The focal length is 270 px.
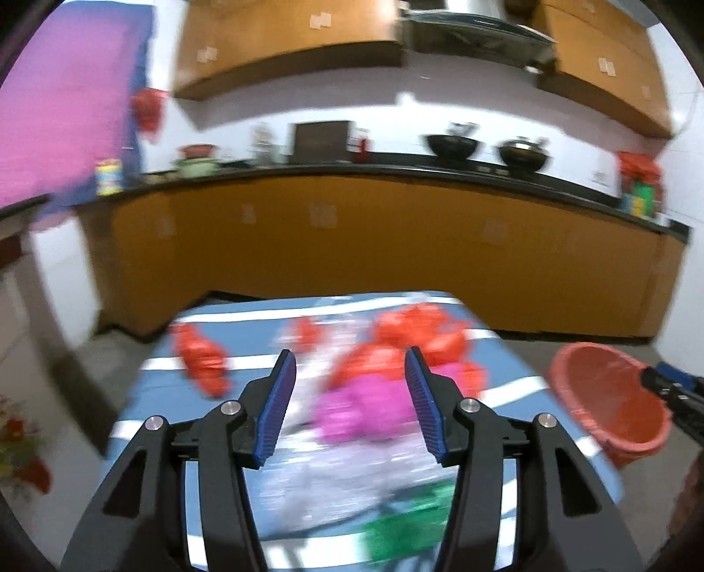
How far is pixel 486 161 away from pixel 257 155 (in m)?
1.432

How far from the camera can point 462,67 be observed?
3.856ft

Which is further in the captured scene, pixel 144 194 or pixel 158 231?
pixel 158 231

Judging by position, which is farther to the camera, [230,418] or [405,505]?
[405,505]

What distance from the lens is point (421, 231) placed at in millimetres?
1125

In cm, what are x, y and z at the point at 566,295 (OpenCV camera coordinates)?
(107.1, 4.8, 104.2)

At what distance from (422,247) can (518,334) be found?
0.739 metres

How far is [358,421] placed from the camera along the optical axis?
0.619 feet

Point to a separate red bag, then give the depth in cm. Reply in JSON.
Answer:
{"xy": [202, 357], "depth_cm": 29.6}

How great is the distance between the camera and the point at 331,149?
154.1cm

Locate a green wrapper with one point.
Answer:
[404,519]

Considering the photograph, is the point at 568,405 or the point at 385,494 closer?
the point at 385,494

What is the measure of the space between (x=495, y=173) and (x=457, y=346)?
1.164 meters

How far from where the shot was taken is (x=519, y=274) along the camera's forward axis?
3.541 feet

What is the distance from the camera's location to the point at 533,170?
3.502 feet

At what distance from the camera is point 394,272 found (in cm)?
122.9

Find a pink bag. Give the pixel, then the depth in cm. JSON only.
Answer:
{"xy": [360, 409], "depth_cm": 18.9}

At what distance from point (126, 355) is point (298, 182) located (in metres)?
1.262

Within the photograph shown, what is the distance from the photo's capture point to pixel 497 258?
1.081 meters

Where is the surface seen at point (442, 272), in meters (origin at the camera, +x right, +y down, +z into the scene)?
(0.408, -0.061, 1.174)
